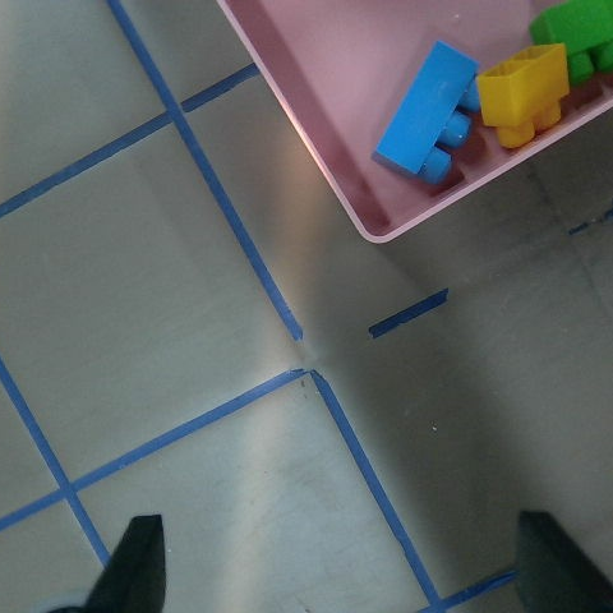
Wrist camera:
Which direction along the image's vertical axis must the gripper shift to point at the blue block?
=> The gripper should go up.
In this picture, the blue block is left of the gripper or right?
=> Right for the blue block.
Forward gap along the gripper's pointing direction between gripper tips and the blue block?
=> 315 millimetres from the fingertips.
